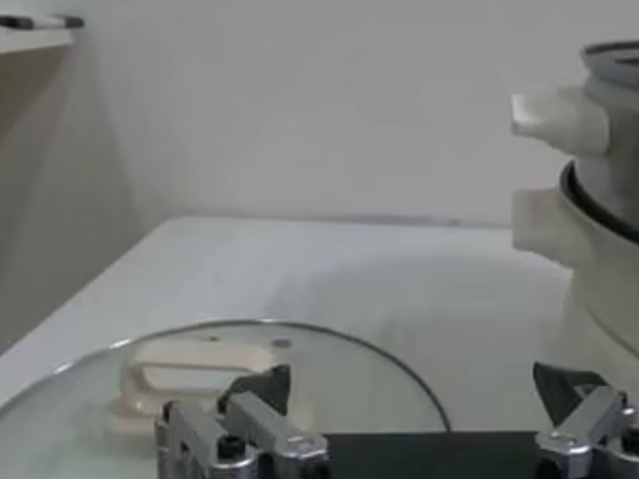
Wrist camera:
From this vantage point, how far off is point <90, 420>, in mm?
about 398 mm

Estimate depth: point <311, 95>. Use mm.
about 659 mm

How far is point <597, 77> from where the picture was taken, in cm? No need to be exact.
about 28 cm

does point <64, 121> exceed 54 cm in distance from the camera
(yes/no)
yes

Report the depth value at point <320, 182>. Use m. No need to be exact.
about 0.70 m

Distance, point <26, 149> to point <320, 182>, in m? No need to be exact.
about 0.35 m

